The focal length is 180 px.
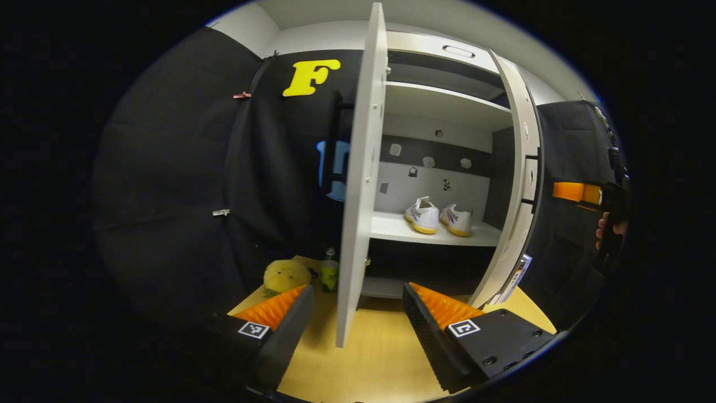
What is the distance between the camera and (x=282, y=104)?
753 millimetres

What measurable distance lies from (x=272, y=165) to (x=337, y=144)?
33.3cm

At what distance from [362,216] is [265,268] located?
3.051 feet

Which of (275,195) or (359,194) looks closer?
(359,194)

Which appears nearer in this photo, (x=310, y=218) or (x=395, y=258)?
(x=395, y=258)

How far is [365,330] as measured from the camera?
395 millimetres

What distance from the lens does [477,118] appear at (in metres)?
0.484

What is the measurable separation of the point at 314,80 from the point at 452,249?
1.129 metres

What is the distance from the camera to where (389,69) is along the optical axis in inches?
13.95

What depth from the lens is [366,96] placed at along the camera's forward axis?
0.153 metres

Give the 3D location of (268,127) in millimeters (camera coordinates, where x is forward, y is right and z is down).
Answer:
(747, -442, -416)

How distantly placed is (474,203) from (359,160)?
2.229ft

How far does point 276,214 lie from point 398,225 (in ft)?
1.964

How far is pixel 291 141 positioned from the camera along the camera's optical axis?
0.775 meters

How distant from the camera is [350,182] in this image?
0.170 meters

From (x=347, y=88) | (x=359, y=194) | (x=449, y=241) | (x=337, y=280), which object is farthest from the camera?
(x=347, y=88)

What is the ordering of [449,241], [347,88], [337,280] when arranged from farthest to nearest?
[347,88]
[337,280]
[449,241]

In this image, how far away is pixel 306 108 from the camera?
0.753 m

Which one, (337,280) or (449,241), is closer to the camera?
(449,241)

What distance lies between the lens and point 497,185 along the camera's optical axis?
549 millimetres

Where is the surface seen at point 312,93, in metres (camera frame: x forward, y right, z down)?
(0.737, -0.227, -0.616)

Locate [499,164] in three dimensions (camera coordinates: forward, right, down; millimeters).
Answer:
(532, 553, -162)

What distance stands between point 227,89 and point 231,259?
103.3 centimetres
